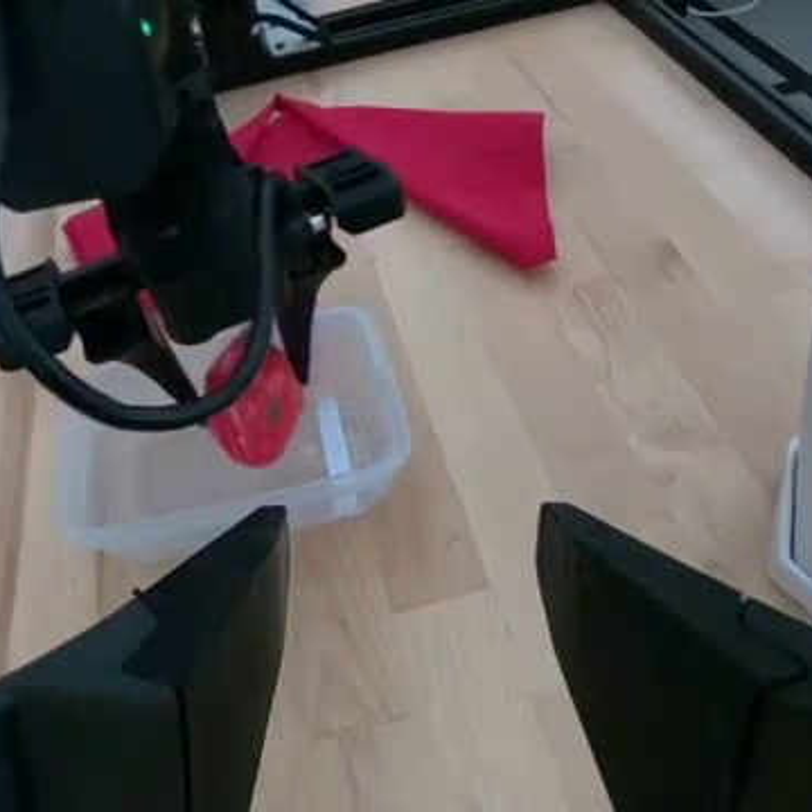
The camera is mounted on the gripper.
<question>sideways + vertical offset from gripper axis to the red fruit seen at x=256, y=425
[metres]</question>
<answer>Shift 0.051 m to the left and 0.071 m down.</answer>
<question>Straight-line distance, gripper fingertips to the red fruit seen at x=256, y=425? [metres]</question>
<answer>The gap is 0.234 m.</answer>
